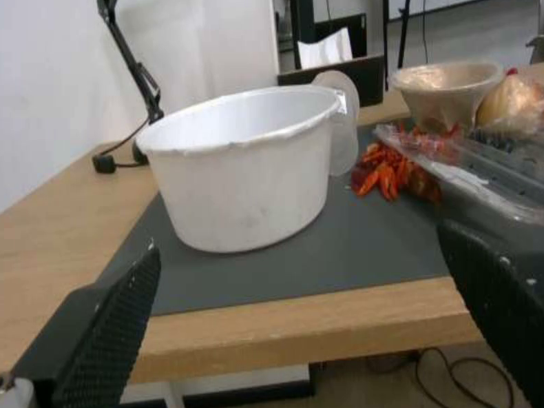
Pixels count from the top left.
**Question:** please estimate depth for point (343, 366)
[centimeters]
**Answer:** Point (343, 366) sits about 119.7cm away.

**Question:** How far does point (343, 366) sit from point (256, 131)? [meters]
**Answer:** 0.918m

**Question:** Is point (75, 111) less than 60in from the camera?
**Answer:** yes

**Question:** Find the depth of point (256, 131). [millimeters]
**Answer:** About 493mm.

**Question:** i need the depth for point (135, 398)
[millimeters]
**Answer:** It's roughly 1131mm from the lens.

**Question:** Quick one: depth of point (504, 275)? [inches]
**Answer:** I'd say 3.3in.

